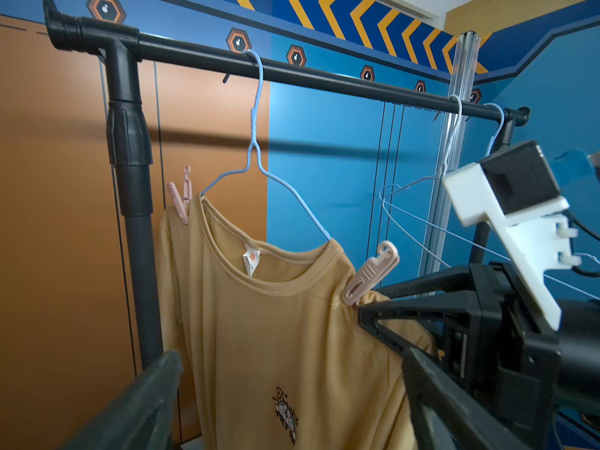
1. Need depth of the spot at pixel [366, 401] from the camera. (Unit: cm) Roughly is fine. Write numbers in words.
Twenty centimetres.
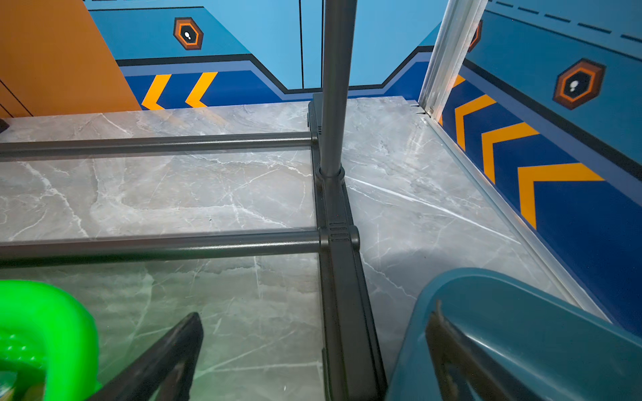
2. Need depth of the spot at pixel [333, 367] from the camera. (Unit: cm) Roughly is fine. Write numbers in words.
Fifteen centimetres.
